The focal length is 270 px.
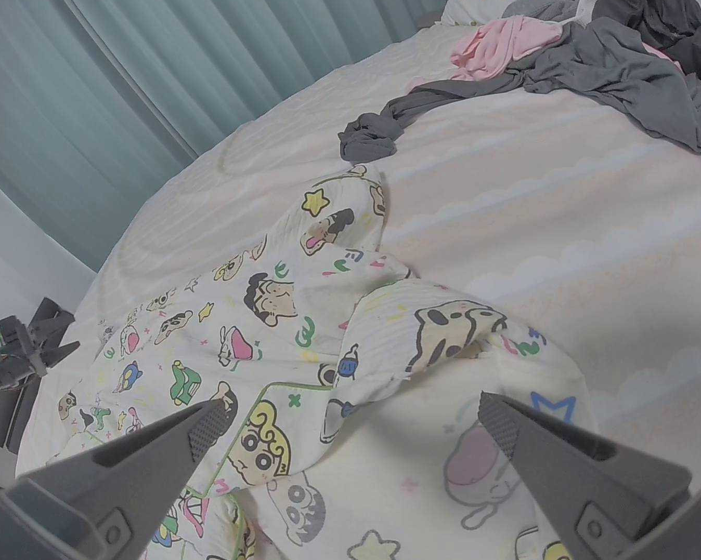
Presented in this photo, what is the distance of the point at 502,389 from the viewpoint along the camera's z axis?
11.3cm

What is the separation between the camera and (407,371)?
0.107 meters

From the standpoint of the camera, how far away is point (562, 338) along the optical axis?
0.365 feet

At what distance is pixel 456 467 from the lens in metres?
0.103

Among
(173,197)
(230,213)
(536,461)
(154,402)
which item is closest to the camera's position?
(536,461)

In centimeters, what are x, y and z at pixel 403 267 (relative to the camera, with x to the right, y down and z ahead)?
(3.3, -0.7, 16.3)

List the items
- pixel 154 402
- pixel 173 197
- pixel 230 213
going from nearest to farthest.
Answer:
pixel 154 402 → pixel 230 213 → pixel 173 197

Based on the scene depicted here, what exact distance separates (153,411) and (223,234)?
0.813 feet

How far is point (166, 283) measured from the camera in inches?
14.55

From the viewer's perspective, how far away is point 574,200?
14.7cm

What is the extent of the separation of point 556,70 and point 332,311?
14.03 inches

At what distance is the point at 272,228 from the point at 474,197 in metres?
0.167

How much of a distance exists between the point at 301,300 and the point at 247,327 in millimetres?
81

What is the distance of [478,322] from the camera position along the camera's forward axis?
4.20 inches

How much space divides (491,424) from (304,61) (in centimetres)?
144.7

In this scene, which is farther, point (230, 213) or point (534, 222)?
point (230, 213)

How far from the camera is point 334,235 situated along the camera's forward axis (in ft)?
0.622

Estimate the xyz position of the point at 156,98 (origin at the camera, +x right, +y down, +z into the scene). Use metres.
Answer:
(-1.001, -0.925, 1.013)

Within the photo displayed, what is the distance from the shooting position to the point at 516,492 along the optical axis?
85 mm

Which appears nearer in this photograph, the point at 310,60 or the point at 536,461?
the point at 536,461

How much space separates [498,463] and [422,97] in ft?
1.226

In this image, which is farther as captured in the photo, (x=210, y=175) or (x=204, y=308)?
(x=210, y=175)

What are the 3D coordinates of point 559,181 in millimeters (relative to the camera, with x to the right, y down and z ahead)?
(156, -72, 162)
